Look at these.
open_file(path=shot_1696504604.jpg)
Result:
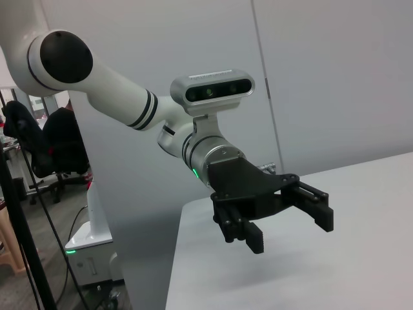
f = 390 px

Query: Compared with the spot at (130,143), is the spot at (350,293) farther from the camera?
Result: No.
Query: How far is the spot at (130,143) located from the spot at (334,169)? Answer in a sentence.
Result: It comes to 44.2 centimetres.
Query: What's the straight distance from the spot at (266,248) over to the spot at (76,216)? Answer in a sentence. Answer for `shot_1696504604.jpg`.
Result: My estimate is 270.8 centimetres.
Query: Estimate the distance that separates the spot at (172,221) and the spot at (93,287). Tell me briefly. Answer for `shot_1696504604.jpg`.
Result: About 120.0 centimetres apart.
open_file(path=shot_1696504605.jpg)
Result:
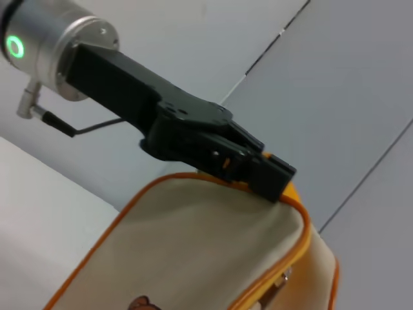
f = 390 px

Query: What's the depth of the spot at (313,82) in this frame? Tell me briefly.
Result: Roughly 72.4 centimetres from the viewpoint.
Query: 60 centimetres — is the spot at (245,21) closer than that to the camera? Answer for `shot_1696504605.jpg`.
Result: No.
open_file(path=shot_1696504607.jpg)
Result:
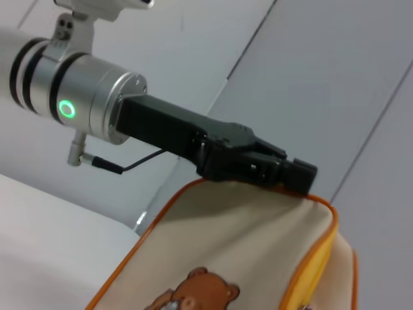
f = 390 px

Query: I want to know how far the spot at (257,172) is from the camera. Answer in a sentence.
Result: The spot at (257,172) sits about 24.7 centimetres away.
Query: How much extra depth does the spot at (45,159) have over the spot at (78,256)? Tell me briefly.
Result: Estimated 23.7 centimetres.
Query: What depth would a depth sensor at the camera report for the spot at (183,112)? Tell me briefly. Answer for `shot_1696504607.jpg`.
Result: 27.1 centimetres or so.
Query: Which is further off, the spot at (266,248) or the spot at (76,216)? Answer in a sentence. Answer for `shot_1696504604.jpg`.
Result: That would be the spot at (76,216).
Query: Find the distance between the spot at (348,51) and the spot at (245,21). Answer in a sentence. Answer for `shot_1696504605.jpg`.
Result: I get 23.0 centimetres.
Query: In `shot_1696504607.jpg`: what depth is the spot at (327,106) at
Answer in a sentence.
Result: The camera is 69.1 centimetres from the spot at (327,106).
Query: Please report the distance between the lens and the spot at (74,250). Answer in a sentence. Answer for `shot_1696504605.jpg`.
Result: The camera is 51.1 centimetres from the spot at (74,250).
